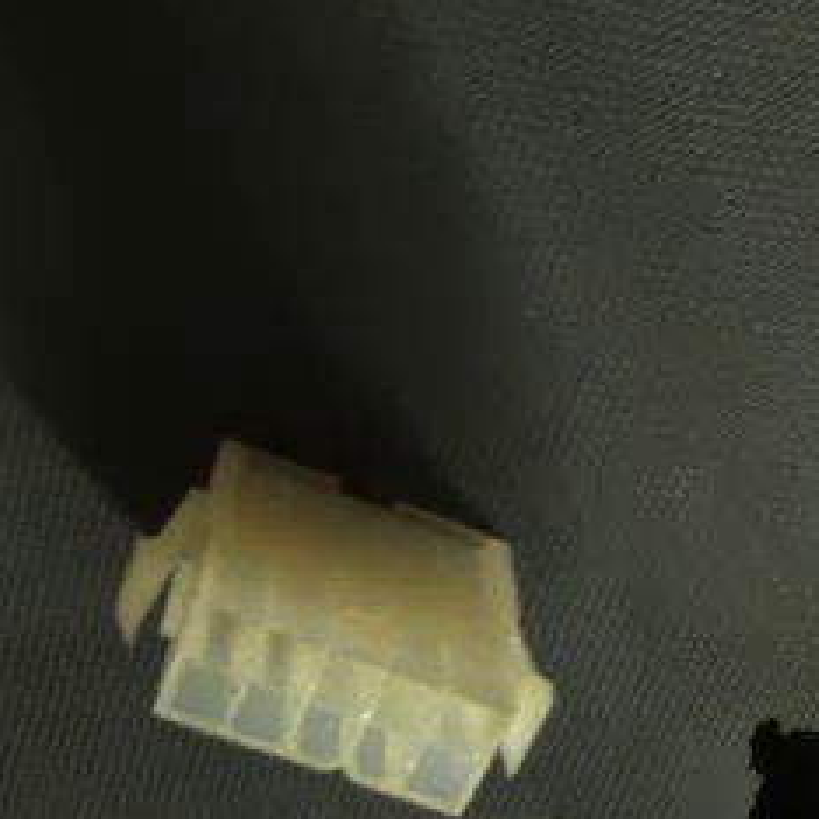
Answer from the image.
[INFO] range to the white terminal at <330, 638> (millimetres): 148
